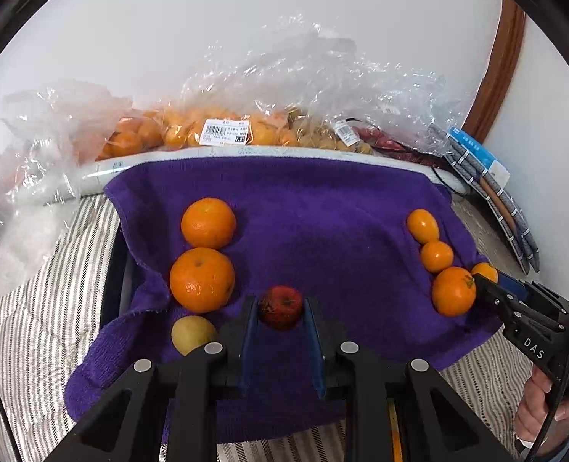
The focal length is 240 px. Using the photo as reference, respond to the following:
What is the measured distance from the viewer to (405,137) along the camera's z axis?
28.9 cm

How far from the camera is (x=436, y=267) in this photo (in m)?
0.183

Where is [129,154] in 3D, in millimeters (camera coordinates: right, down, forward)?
(-182, -93, 222)

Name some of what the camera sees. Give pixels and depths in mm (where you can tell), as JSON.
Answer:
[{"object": "striped bed cover", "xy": [36, 322]}, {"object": "purple towel", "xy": [322, 216], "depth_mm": 220}, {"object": "small red fruit", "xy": [281, 307], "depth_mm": 110}, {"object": "yellow-green fruit", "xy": [192, 334], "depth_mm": 112}]

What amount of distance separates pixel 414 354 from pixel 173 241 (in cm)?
21.1

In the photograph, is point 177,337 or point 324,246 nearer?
point 177,337

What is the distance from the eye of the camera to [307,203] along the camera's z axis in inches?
8.93

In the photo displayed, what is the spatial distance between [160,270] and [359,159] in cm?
22.6

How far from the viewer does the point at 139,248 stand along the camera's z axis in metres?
0.132

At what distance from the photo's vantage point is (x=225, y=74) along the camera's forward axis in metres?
0.263

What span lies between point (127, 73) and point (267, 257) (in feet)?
1.083

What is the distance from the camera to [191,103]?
25.8cm

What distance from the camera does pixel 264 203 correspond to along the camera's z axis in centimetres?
21.6

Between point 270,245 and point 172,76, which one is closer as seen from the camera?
point 270,245

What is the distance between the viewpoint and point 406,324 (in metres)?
0.160

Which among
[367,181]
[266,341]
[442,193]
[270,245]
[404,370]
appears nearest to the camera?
[404,370]

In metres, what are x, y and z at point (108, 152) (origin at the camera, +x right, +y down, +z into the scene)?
(-0.197, -0.092, 0.198)

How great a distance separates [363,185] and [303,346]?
181 millimetres
